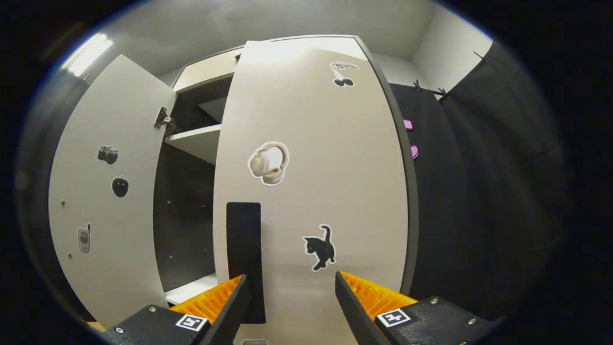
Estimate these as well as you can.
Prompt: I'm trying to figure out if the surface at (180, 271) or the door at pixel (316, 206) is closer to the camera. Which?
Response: door at pixel (316, 206)

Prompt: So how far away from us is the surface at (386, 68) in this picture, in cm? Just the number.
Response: 134.2

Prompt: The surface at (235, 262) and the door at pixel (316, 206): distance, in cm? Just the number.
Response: 12.2

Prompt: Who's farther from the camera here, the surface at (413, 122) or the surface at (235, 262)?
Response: surface at (413, 122)

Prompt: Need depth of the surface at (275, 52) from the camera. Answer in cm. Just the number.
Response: 30.5

